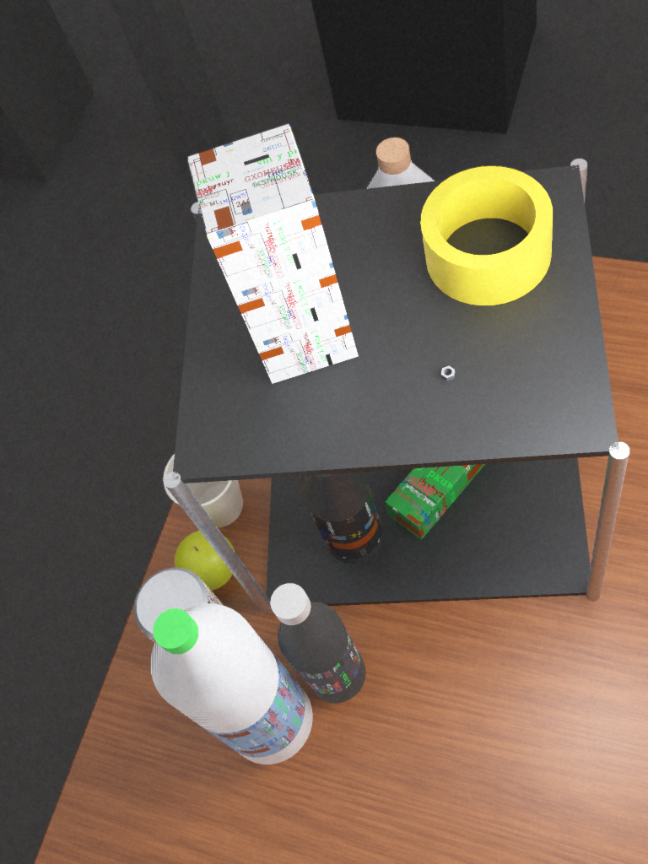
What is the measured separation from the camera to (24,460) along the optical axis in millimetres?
2016

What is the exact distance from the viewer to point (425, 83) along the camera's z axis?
212.6 cm

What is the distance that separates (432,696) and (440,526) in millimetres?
177

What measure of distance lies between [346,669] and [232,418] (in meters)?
0.281

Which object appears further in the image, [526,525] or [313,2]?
[313,2]

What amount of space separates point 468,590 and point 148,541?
100.1cm

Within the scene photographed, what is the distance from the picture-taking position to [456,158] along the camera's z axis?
218.6 centimetres

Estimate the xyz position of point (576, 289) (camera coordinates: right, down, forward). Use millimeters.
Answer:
(199, -112, 774)

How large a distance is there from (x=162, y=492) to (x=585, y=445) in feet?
4.321

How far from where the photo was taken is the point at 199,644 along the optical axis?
0.728m

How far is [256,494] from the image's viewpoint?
110.4cm

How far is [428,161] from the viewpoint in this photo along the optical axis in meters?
2.196

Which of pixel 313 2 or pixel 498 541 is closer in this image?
pixel 498 541

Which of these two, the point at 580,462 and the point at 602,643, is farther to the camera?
the point at 580,462

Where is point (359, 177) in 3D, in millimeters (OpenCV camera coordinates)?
(79, -572, 2211)

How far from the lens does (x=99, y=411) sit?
2.039 metres

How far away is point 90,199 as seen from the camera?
7.644 feet
